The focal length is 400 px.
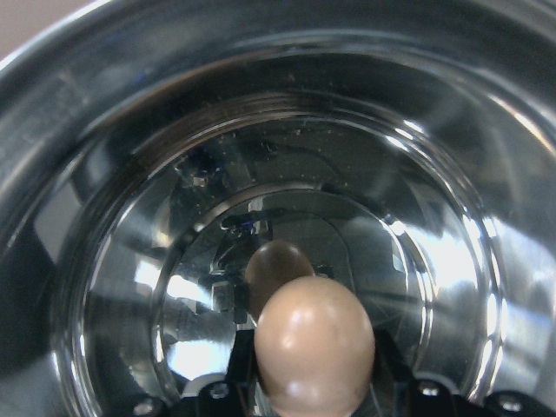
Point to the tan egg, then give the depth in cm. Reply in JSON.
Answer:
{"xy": [314, 343], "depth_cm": 12.4}

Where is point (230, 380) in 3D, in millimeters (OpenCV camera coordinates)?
(-15, 51, 119)

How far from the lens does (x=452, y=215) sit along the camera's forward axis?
0.601 feet

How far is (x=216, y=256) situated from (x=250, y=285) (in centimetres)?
2.0

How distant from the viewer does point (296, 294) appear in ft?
0.44

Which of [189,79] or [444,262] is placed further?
[444,262]

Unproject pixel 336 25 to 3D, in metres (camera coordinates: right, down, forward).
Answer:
(0.015, -0.051, 0.112)

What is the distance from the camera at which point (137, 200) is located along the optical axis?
0.502 ft

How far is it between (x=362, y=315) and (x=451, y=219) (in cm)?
7.6

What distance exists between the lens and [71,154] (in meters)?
0.11

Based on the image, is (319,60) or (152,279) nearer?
(319,60)

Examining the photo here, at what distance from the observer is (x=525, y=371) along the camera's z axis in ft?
0.59

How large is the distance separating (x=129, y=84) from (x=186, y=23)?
2.1 centimetres

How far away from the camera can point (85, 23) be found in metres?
0.09

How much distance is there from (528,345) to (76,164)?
196mm

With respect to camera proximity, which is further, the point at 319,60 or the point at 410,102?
the point at 410,102

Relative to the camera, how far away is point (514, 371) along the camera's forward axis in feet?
0.61

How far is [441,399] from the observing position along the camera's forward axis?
4.21 inches
